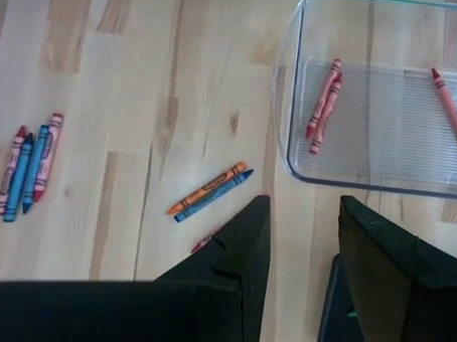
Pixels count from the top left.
(1) Is the red crayon near column 455, row 119 or the orange crayon near column 236, row 170 nearer my end effector?
Solution: orange crayon
(2) How should I move, left or right, to get my gripper in line with the blue crayon near column 27, row 145?
Solution: left
(3) How far does the hand need to go straight ahead to be even with the blue crayon near column 27, row 145, in m? Number only.
Solution: 0.215
